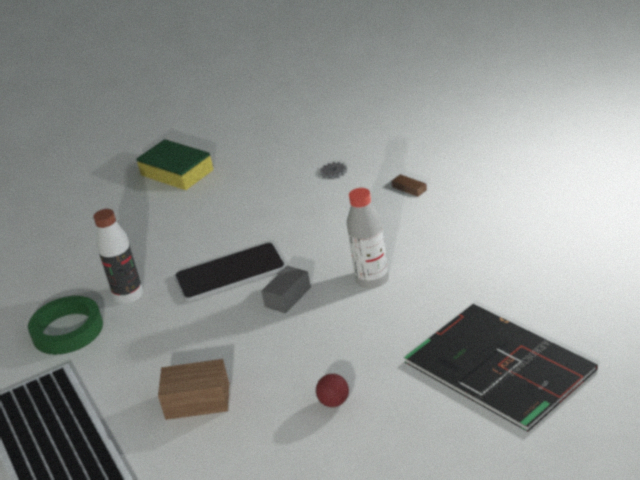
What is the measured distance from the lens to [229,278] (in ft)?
5.554

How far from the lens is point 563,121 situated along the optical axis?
6.336 feet

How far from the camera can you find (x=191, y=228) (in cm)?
183.3

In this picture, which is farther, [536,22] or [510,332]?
[536,22]

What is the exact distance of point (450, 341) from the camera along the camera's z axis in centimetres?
150.4

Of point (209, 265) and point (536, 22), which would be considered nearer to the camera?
point (209, 265)

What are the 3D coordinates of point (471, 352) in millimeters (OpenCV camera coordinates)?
(196, 146, 1480)

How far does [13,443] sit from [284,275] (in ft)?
1.436

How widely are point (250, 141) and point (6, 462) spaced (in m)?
0.799

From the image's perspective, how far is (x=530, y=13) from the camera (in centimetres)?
228.8

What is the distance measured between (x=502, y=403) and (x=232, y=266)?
50.3cm

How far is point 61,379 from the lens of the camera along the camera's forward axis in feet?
5.074

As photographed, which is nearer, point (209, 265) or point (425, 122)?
point (209, 265)

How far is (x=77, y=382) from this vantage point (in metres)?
1.542

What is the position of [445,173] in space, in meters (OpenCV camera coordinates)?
(0.203, -0.108, 1.854)

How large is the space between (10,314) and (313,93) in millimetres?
735

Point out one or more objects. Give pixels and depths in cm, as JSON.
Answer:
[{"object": "block", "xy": [286, 289], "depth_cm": 161.1}, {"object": "book", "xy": [501, 366], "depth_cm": 145.0}]

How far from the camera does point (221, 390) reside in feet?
4.757
